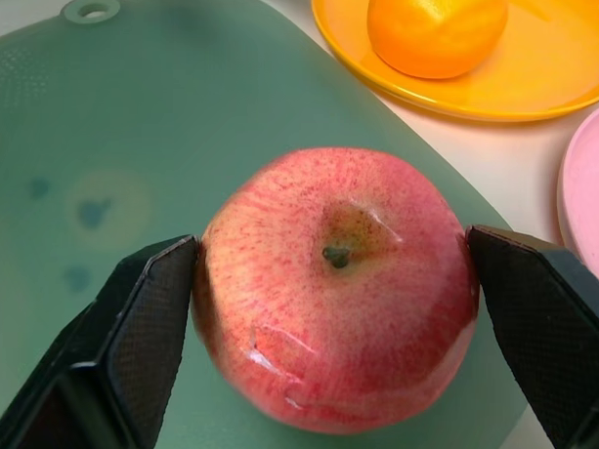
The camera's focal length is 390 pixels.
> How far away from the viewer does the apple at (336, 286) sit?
Looks like 8.3 cm.
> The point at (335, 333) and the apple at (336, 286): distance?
Best guess: 1.1 cm.
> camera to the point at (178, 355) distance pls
Looks like 8.1 cm.
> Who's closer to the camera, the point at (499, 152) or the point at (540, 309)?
The point at (540, 309) is nearer.
